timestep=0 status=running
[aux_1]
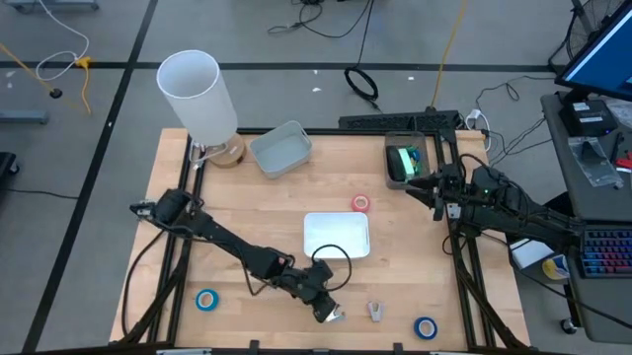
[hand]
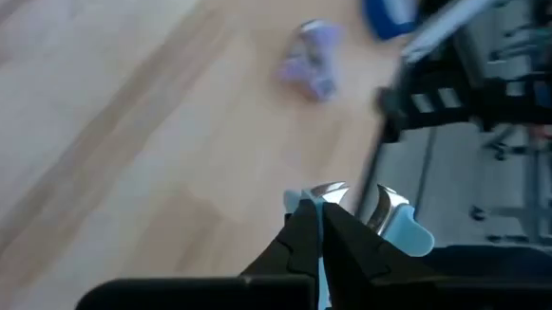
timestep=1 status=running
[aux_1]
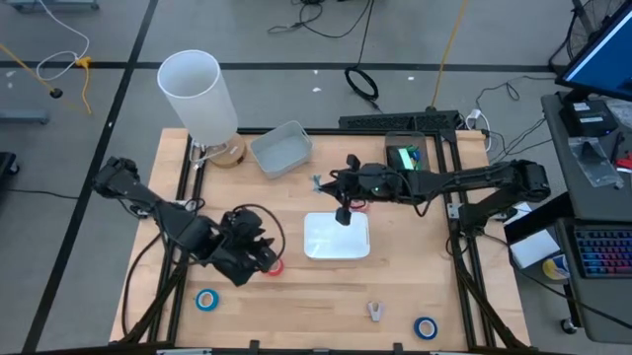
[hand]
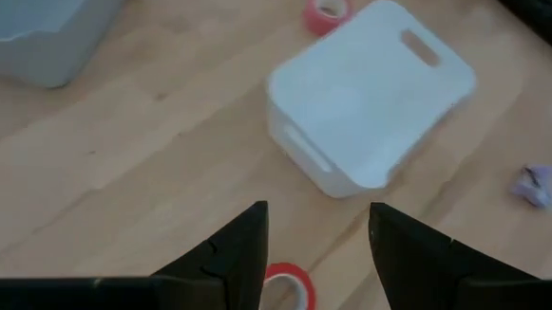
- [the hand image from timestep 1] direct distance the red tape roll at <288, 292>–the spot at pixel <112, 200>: 186 mm
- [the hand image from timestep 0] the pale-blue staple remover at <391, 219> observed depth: 120 mm
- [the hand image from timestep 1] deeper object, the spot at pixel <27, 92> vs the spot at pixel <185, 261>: the spot at pixel <27, 92>
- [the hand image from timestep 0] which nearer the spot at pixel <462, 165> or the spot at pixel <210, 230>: the spot at pixel <210, 230>
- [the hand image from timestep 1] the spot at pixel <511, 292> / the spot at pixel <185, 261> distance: 59 mm
